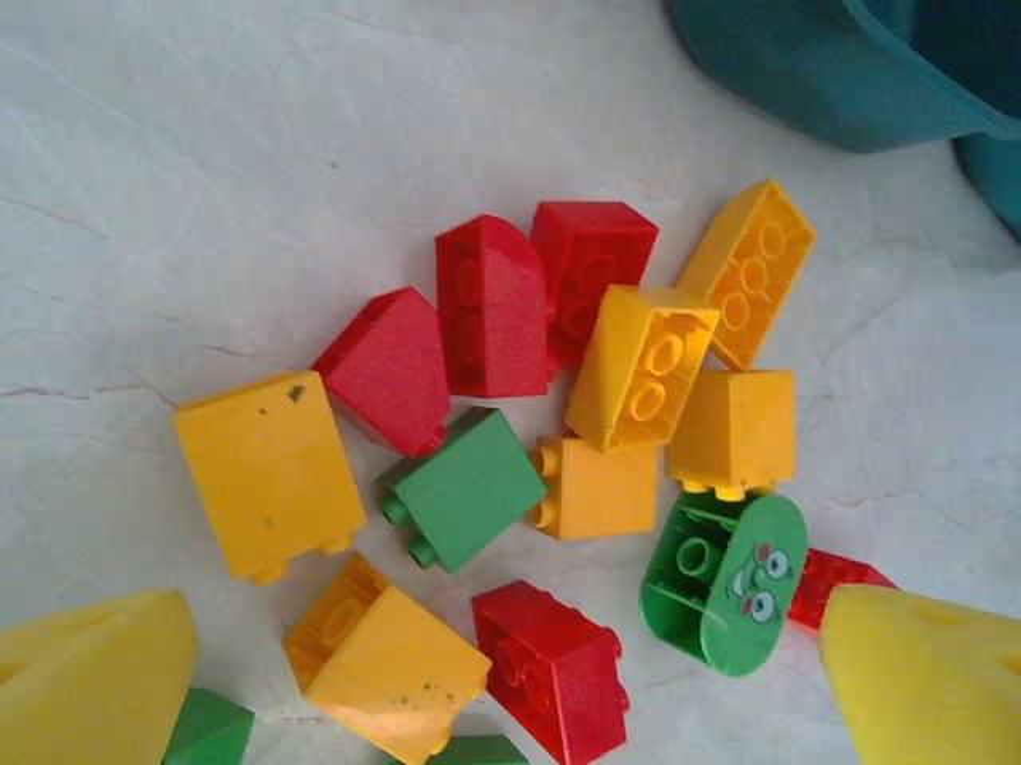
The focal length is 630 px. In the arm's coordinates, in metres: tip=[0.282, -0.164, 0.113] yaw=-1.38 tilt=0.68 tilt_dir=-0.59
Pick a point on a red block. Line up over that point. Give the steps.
Red block: at (551, 670)
Spot straight below the gripper: (370, 536)
Error right in the image ≈ 0.041 m
Error up in the image ≈ -0.035 m
Image right, in the arm's axes = (cos(yaw), sin(yaw)) = (cos(-1.38), sin(-1.38)) = (0.190, -0.982)
Image up, in the arm's axes = (-sin(yaw), cos(yaw)) = (0.982, 0.190)
Move = error right × image right + error up × image up = 0.041 × (0.190, -0.982) + (-0.035) × (0.982, 0.190) = (-0.027, -0.047) m
New position = tip + move = (0.282, -0.164) + (-0.027, -0.047) = (0.255, -0.211) m
Distance to move = √((-0.027)² + (-0.047)²) = 0.054 m
Lined up before the move (within 0.02 m)? 0.054 ≥ 0.02, so no
